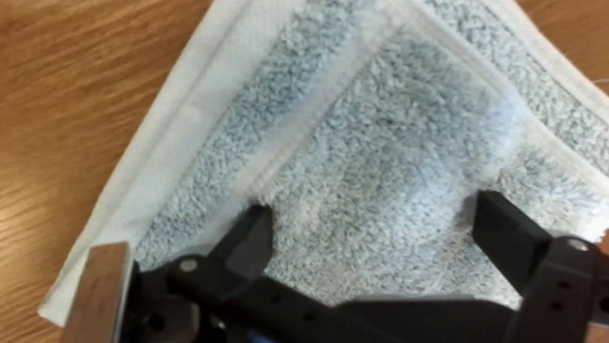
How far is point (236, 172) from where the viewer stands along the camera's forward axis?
14.0 centimetres

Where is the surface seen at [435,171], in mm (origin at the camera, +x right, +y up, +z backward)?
(47, 0, -144)

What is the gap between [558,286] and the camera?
9.0cm

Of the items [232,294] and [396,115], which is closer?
[232,294]

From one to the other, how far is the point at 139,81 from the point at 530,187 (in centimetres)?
14.7

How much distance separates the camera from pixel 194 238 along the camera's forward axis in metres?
0.15

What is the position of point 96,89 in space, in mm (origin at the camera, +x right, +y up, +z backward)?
(-65, 26, -125)

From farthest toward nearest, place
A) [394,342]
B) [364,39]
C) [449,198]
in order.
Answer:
[449,198]
[364,39]
[394,342]

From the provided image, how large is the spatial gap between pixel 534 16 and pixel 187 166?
133mm

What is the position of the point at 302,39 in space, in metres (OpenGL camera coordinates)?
(-0.001, 0.042, -0.125)

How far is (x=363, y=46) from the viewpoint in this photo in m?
0.13

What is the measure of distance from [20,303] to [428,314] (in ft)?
0.49

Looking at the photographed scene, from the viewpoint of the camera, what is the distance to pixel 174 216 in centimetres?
14.4

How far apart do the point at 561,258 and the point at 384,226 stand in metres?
0.06

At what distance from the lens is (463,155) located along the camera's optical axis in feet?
0.47

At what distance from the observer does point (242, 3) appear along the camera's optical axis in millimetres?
123

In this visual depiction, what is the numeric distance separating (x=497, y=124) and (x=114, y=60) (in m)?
0.13

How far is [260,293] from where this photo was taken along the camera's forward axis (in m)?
0.09

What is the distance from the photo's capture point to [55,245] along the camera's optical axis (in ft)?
0.47

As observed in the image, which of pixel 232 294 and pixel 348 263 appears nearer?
pixel 232 294

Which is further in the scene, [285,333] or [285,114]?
[285,114]

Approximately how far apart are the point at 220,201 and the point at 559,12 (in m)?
0.14

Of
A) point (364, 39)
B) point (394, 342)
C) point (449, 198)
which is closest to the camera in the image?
point (394, 342)
